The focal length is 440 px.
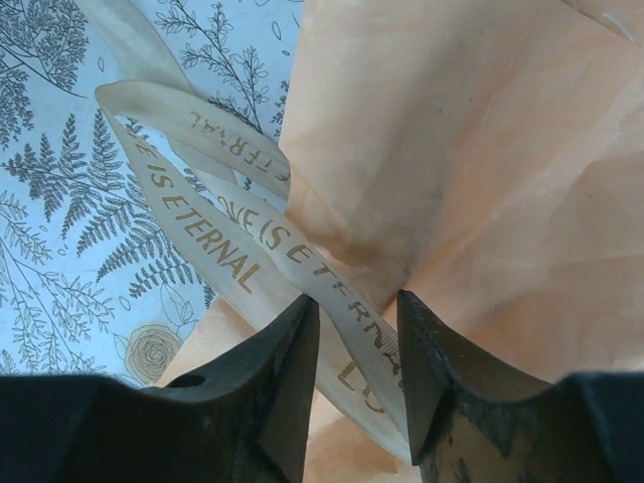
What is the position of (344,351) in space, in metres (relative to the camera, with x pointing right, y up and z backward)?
(0.008, -0.037, -0.146)

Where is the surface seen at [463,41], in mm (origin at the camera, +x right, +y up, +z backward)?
(40, 56, -119)

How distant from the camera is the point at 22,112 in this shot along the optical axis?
0.25m

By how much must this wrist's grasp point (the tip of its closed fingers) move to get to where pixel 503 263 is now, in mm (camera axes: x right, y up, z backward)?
(56, 12, -9)

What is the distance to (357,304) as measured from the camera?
0.460 feet

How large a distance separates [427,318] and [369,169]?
0.05m

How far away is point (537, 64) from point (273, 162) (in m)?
0.12

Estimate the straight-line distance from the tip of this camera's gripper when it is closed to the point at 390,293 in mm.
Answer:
12

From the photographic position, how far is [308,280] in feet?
0.47

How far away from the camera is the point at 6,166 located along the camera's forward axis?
0.844ft

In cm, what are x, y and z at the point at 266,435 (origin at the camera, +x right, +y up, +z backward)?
(-0.8, -2.8, -6.4)

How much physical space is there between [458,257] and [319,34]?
9.0 cm

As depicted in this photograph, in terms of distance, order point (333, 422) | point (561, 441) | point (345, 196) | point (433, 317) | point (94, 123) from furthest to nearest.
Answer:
point (94, 123)
point (333, 422)
point (345, 196)
point (433, 317)
point (561, 441)

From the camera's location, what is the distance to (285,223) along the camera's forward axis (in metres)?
0.16

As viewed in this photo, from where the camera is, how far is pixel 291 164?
0.496 ft

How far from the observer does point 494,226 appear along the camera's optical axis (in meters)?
0.15

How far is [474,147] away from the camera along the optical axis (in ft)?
0.44

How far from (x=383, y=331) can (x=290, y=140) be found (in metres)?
0.07

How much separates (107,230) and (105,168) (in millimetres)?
34

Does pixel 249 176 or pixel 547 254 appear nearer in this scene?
pixel 547 254

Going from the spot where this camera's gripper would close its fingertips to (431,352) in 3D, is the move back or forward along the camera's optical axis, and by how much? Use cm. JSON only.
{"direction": "back", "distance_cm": 6.0}

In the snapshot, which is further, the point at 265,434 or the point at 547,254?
the point at 547,254

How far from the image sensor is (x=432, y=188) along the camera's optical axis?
13.5 cm

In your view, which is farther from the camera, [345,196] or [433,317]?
[345,196]

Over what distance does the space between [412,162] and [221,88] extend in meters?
0.13

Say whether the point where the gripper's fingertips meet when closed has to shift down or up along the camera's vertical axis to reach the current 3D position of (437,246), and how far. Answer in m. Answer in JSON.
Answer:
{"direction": "up", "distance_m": 0.018}

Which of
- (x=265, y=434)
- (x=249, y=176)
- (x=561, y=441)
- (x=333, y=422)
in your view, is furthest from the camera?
(x=249, y=176)
